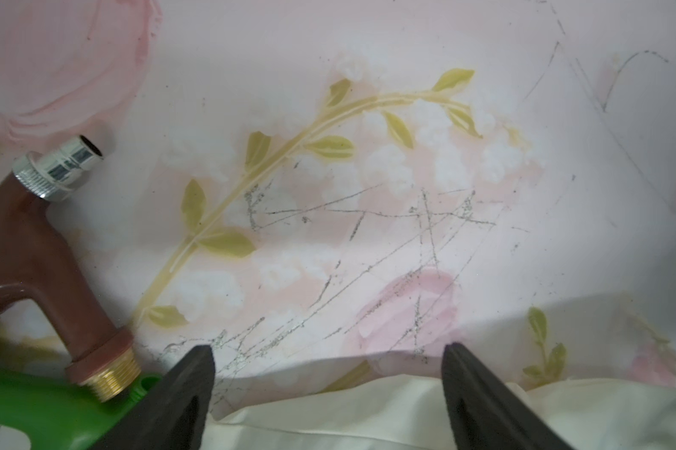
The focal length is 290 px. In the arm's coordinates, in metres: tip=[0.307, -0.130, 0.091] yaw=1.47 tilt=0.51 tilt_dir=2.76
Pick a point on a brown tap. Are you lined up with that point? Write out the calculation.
Brown tap: pixel (21, 265)
Where the gripper would land: (308, 290)
Error right in the picture ≈ -0.131 m
Error up in the picture ≈ 0.023 m
Picture right, in the arm's axes = (cos(yaw), sin(yaw)) = (cos(1.47), sin(1.47)) = (0.101, 0.995)
Picture up, in the arm's axes = (-sin(yaw), cos(yaw)) = (-0.995, 0.101)
Move = error right * picture right + error up * picture up = -0.131 * (0.101, 0.995) + 0.023 * (-0.995, 0.101) = (-0.036, -0.128) m
Target = tip + move = (0.307, -0.130) + (-0.036, -0.128) = (0.271, -0.258) m
Distance to move = sqrt((-0.036)^2 + (-0.128)^2) = 0.133 m
Lined up (within 0.02 m)? 0.133 >= 0.02, so no
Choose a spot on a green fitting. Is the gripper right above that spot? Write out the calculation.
Green fitting: pixel (55, 411)
Where the gripper would land: (308, 290)
Error right in the picture ≈ -0.118 m
Error up in the picture ≈ -0.040 m
Picture right, in the arm's axes = (cos(yaw), sin(yaw)) = (cos(1.47), sin(1.47)) = (0.101, 0.995)
Picture up, in the arm's axes = (-sin(yaw), cos(yaw)) = (-0.995, 0.101)
Move = error right * picture right + error up * picture up = -0.118 * (0.101, 0.995) + (-0.040) * (-0.995, 0.101) = (0.028, -0.121) m
Target = tip + move = (0.307, -0.130) + (0.028, -0.121) = (0.335, -0.251) m
Distance to move = sqrt(0.028^2 + (-0.121)^2) = 0.124 m
Lined up (within 0.02 m)? 0.124 >= 0.02, so no
